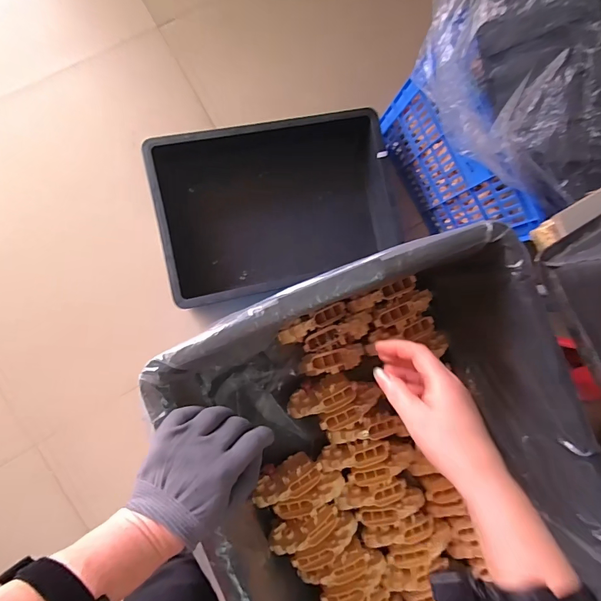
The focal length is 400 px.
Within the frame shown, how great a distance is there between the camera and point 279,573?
542mm

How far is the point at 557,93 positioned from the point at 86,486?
1.31 m

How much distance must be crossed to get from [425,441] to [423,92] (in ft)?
2.64

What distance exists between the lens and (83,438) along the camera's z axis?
1.03 m

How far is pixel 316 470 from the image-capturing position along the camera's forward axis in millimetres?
564

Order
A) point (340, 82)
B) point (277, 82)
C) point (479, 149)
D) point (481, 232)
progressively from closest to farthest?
point (481, 232) → point (479, 149) → point (277, 82) → point (340, 82)

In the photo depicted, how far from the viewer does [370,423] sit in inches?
22.34

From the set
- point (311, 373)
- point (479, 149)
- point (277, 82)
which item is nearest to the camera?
point (311, 373)

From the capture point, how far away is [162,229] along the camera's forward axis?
89.7 centimetres

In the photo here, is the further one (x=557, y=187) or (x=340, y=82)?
(x=340, y=82)

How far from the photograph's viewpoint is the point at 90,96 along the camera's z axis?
1.08 metres

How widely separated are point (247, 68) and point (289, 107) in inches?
6.35

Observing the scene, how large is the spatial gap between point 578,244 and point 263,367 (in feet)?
1.36

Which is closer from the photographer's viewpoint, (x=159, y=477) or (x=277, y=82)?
(x=159, y=477)

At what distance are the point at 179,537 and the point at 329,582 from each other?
1.082 feet

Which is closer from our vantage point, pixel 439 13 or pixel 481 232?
pixel 481 232

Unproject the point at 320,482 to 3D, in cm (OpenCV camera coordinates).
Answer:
(2.8, 26.0, 56.4)

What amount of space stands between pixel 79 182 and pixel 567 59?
1.13m

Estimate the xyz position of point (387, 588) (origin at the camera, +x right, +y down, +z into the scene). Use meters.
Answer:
(0.127, 0.422, 0.579)

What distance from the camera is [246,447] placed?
14.42 inches

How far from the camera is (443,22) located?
700mm

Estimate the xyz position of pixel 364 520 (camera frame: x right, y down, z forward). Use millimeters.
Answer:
(94, 321, 577)

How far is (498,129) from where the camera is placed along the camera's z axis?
2.286ft
